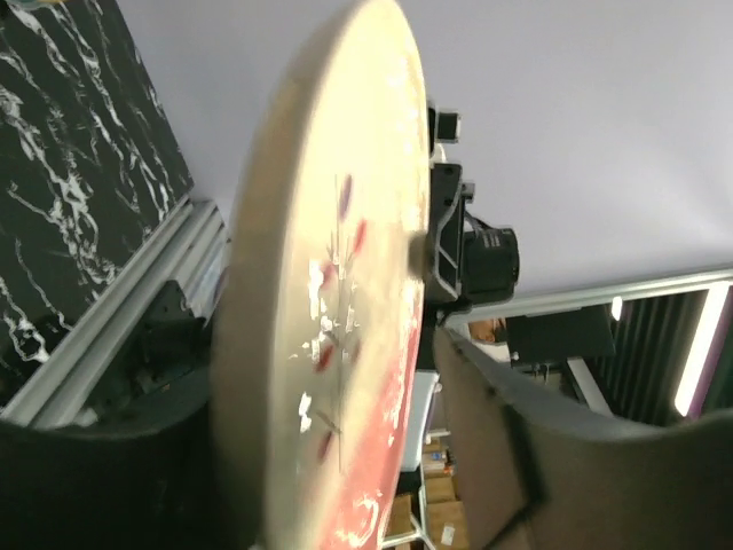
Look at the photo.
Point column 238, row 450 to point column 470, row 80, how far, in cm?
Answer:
66.3
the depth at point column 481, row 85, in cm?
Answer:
63.8
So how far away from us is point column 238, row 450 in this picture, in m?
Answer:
0.071
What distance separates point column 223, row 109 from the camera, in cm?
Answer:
64.4
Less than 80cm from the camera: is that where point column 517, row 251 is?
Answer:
yes
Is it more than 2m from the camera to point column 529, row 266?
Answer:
no
